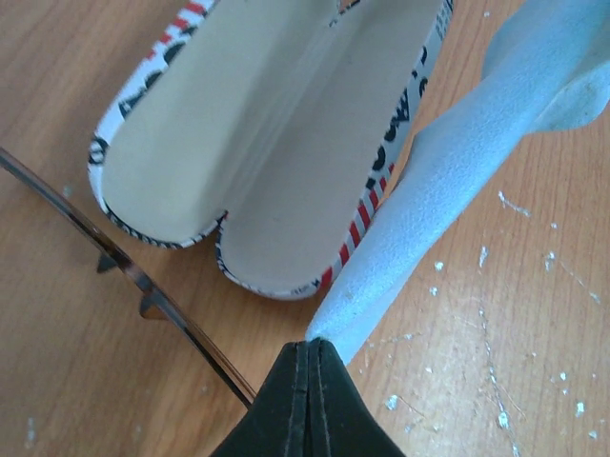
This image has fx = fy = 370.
**Question:** What's the distance to the case at (238, 124) from the camera position?
**Answer:** 6.2 inches

**Question:** For the log: distance between the case at (238, 124) and the surface at (157, 350)?
**Answer:** 3.8 inches

**Question:** Say the depth of the light blue cloth at (448, 171).
**Answer:** 3.7 inches

**Question:** Who's closer to the camera, the surface at (431, 83) or the surface at (157, 350)?
**Answer:** the surface at (157, 350)

